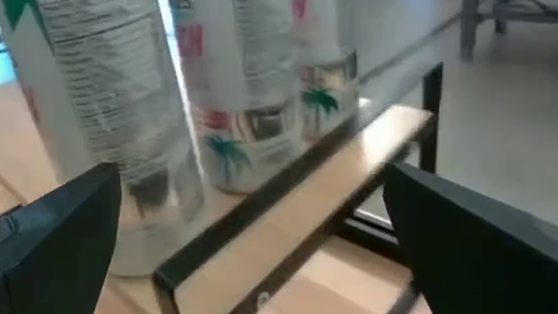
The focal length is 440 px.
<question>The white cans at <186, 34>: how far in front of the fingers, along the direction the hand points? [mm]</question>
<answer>92</answer>
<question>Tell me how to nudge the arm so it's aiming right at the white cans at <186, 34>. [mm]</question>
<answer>27 left and 22 up</answer>
